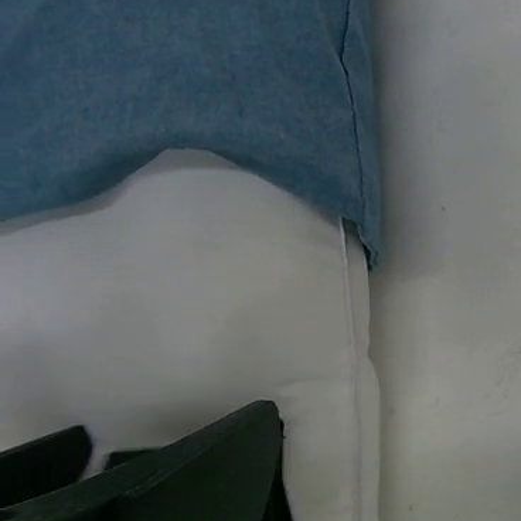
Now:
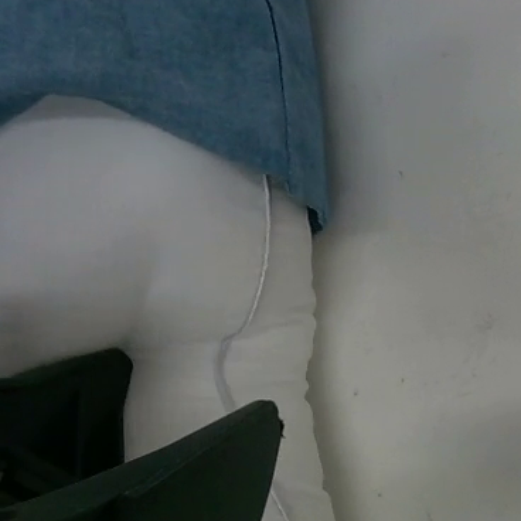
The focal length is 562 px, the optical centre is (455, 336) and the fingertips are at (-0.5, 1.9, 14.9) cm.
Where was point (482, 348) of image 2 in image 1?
[514, 371]
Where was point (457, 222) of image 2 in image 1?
[496, 255]
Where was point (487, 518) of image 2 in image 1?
out of view
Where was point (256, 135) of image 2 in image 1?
[339, 183]
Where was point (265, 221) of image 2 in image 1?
[342, 260]
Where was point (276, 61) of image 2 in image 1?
[352, 118]
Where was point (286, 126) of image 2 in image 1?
[361, 176]
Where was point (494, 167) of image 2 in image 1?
out of view
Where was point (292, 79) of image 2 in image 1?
[362, 134]
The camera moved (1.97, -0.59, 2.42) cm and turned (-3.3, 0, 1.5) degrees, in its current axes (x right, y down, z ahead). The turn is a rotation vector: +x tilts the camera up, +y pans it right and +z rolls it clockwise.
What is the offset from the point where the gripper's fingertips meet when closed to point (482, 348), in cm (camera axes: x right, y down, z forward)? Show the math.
Same point in image 1: (514, 371)
Lens distortion: small
Without the rotation = (514, 371) rotated by (3.3, 0, -1.5) degrees = (514, 337)
Shift in x = 514 - 482 = 32 px
Pixels from centre = 514 - 455 = 59 px
Depth = (focal length * move right - pixels from centre * move ahead) / shift = (562 * 1.97 - 59 * 2.42) / 32 = (1107.14 - 142.78) / 32 = 964.36 / 32 = 30.1 cm
Right of the camera = (x - centre x) * depth / focal length = (482 - 455) * 30.1 / 562 = 1.4 cm
Down from the camera = (y - centre y) * depth / focal length = (348 - 336) * 30.1 / 562 = 0.6 cm
From the fingertips = (right, down, depth) - fingertips = (1.4, 0.6, 30.1) - (-0.5, 1.9, 14.9) = (1.9, -1.3, 15.2) cm
Would closing now pinch that exact spot? no
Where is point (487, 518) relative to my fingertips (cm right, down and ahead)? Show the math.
Same point in image 1: out of view, so can't triangulate
Depth by eye ≈ 31.0 cm
Right of the camera = (x - centre x) * depth / focal length = (487 - 455) * 31.0 / 562 = 1.8 cm
Down from the camera = (y - centre y) * depth / focal length = (518 - 336) * 31.0 / 562 = 10.0 cm
From the fingertips = (right, down, depth) - fingertips = (1.8, 10.0, 31.0) - (-0.5, 1.9, 14.9) = (2.3, 8.1, 16.1) cm
Would closing now pinch that exact spot? no
